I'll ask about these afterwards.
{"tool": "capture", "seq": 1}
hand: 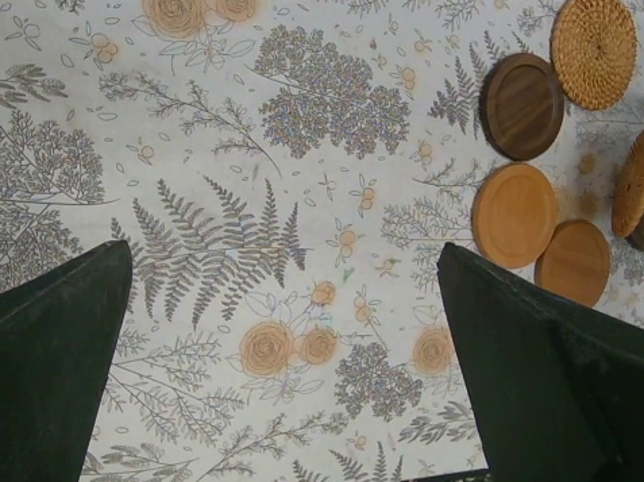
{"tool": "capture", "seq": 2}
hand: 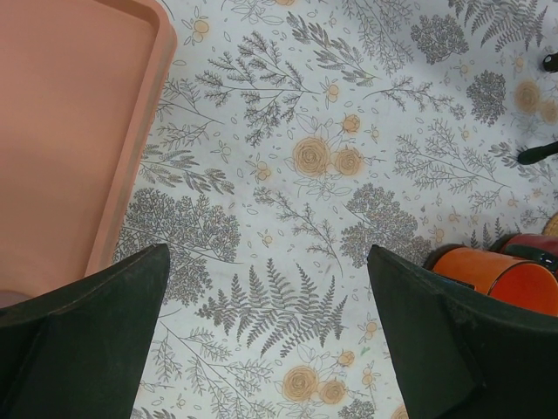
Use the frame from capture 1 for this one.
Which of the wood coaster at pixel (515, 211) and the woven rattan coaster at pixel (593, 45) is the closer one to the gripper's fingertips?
the wood coaster
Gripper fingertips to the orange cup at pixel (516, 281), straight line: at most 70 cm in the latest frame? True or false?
true
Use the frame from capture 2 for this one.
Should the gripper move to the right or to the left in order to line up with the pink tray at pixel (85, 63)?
left
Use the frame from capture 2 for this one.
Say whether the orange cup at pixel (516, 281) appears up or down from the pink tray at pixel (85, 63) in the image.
down
